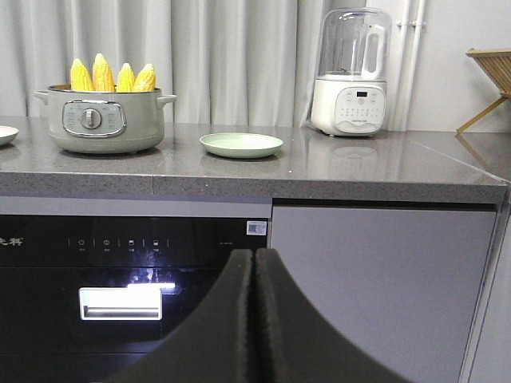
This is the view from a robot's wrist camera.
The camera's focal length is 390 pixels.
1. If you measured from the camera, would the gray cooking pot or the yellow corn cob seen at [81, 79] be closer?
The gray cooking pot
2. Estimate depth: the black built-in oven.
814 millimetres
